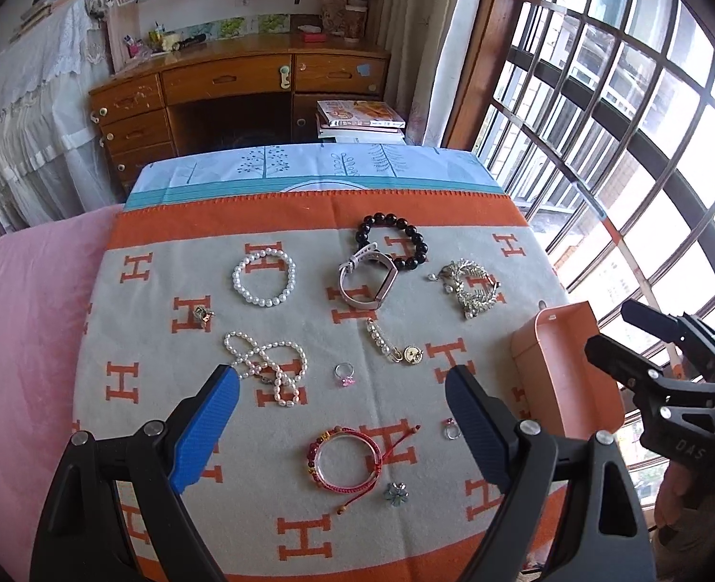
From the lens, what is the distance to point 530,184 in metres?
1.29

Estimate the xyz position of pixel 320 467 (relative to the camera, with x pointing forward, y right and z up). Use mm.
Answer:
(218, -30, -152)

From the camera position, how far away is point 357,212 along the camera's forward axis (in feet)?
1.27

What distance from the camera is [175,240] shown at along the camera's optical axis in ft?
1.05

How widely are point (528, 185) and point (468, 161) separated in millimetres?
1077

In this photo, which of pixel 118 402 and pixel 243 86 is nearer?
pixel 118 402

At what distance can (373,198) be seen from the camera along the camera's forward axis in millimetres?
405

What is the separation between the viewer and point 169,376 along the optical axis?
9.28 inches

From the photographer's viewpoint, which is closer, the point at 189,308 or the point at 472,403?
the point at 472,403

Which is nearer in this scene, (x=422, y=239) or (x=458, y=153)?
(x=422, y=239)

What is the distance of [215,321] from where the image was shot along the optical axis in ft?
0.91

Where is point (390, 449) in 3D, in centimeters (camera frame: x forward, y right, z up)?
(23.2, 3.0, -14.0)

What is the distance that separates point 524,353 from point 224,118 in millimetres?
1271

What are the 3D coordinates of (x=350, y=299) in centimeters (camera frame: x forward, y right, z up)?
(29.7, -0.7, -0.8)

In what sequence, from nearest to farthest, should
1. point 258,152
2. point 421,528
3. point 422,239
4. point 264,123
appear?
point 421,528 < point 422,239 < point 258,152 < point 264,123

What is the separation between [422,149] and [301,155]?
0.24m

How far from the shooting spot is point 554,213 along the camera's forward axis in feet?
4.82

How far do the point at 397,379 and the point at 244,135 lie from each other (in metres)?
1.23

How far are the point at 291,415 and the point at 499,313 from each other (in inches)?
10.34

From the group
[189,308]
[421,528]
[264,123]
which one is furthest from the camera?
[264,123]

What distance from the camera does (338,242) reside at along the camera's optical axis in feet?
1.16

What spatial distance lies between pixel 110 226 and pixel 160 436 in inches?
25.74

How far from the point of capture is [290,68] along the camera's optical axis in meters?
0.79
